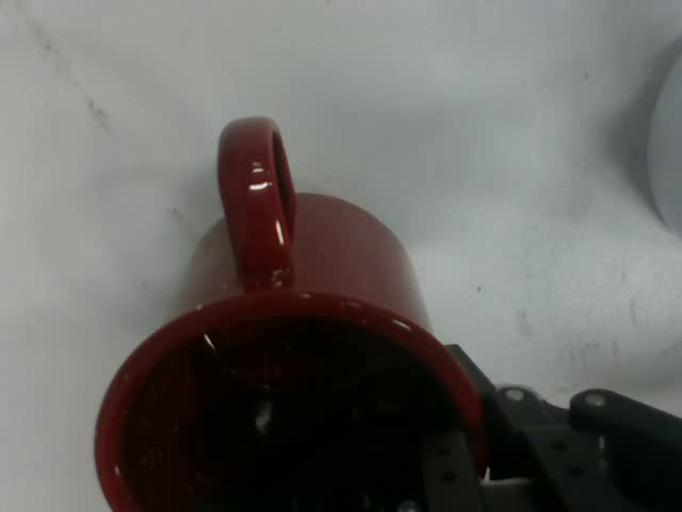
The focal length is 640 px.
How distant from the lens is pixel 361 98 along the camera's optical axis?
20.6 cm

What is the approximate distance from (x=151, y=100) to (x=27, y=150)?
0.160 feet

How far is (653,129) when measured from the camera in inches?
7.98

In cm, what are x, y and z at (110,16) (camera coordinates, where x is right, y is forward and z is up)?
(-7.3, 20.6, 7.6)

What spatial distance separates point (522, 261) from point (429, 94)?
0.066 m

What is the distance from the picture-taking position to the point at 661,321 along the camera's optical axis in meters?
0.226

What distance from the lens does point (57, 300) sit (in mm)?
242

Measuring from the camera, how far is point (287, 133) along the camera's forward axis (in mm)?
212

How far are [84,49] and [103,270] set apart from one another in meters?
0.077

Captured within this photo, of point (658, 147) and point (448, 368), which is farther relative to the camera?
point (658, 147)

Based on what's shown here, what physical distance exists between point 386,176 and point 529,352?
0.083 metres

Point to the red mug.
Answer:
[308, 268]

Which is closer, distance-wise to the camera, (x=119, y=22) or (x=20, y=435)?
(x=119, y=22)

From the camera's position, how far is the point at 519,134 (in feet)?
0.677

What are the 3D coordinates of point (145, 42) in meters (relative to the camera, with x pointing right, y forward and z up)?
(-0.063, 0.208, 0.068)

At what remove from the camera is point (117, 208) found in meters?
0.228

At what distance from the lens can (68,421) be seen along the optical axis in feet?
0.854
